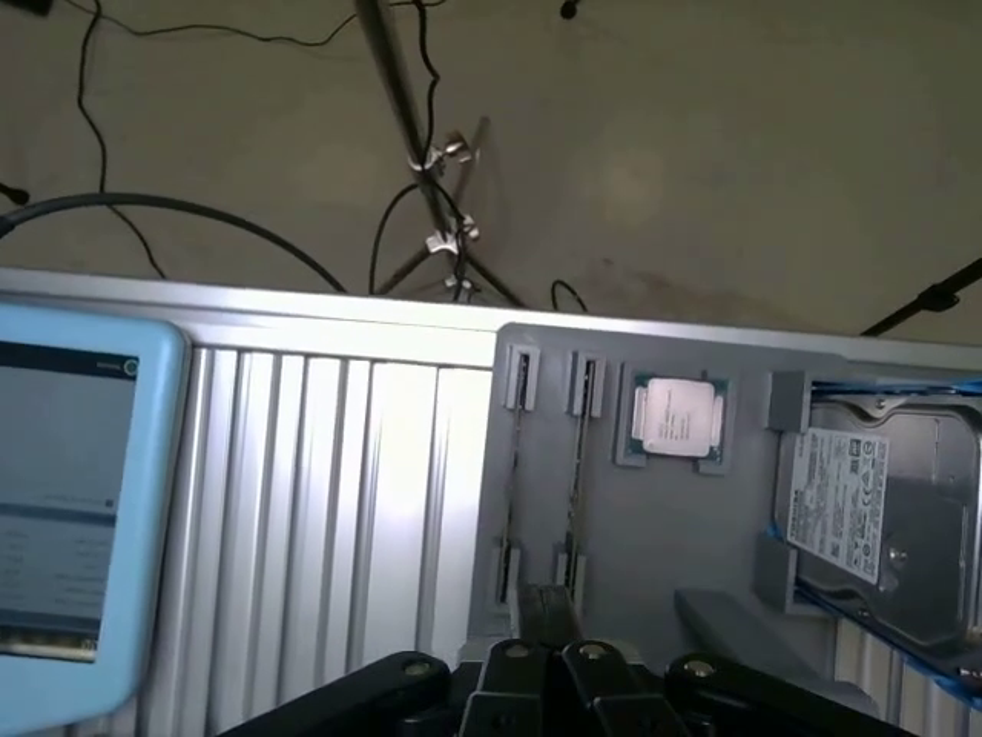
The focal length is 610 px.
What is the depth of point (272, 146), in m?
1.211
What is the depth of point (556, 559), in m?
0.343
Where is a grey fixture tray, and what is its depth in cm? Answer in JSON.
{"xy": [721, 538], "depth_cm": 34.5}
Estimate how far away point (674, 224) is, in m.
1.226
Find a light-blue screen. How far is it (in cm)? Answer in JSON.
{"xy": [68, 508], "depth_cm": 32.1}
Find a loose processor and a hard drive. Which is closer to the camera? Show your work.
Loose processor: at (674, 416), depth ≈ 33.5 cm
Hard drive: at (869, 515), depth ≈ 25.8 cm
Depths: 25.8 < 33.5
Closer to the camera: hard drive
